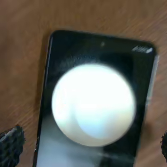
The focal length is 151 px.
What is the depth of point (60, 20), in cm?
10.9
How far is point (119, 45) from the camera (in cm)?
10.3
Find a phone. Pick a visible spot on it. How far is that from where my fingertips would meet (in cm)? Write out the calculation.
Where the fingertips would meet: at (94, 137), depth ≈ 9.5 cm
Phone: at (132, 63), depth ≈ 10.3 cm
Forward = object depth − fingertip depth = 10.3 − 9.5 = 0.8 cm
Right of the fingertips ≈ 2.6 cm
Down from the fingertips ≈ -4.8 cm
Distance = √(forward² + right² + down²) = √(0.8² + 2.6² + (-4.8)²) = 5.5 cm
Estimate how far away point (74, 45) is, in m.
0.106
